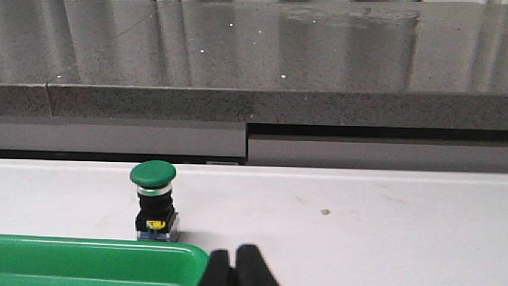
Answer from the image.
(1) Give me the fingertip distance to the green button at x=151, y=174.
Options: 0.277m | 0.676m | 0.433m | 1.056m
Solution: 0.277m
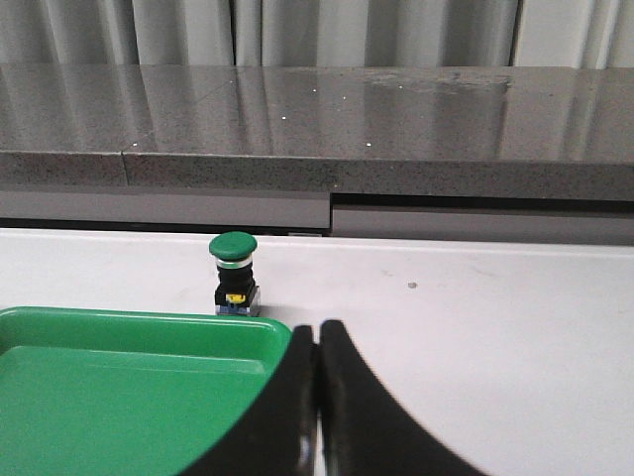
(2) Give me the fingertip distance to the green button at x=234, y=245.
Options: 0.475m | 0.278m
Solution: 0.278m
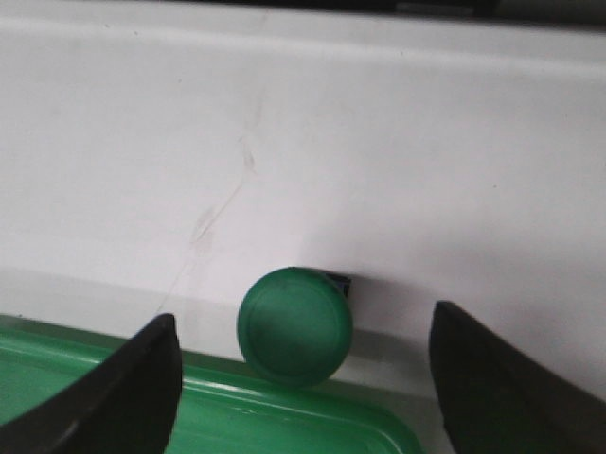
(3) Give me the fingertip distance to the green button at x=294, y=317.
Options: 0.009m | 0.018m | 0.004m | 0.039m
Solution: 0.039m
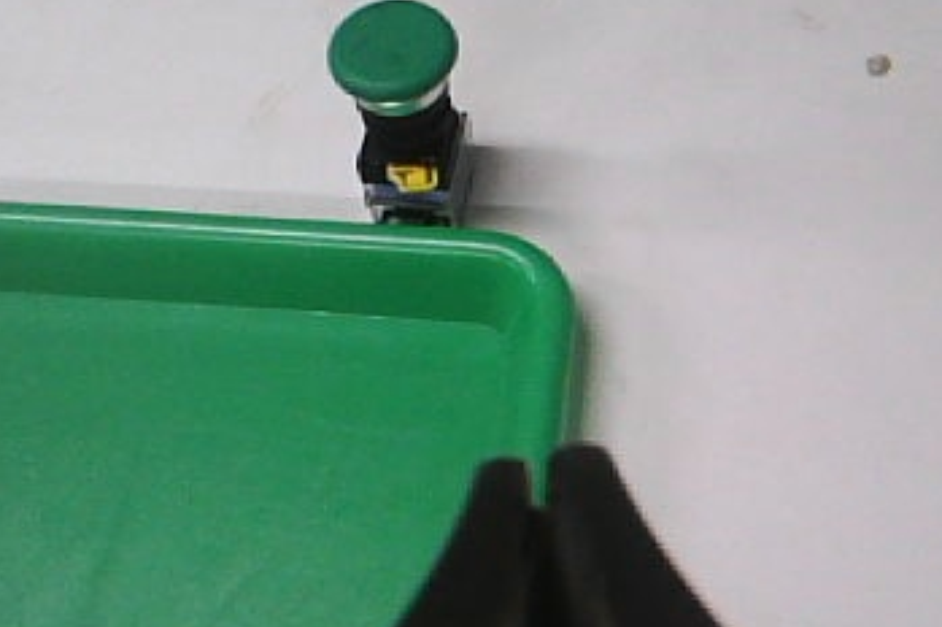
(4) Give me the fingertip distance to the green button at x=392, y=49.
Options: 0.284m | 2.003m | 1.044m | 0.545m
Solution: 0.284m
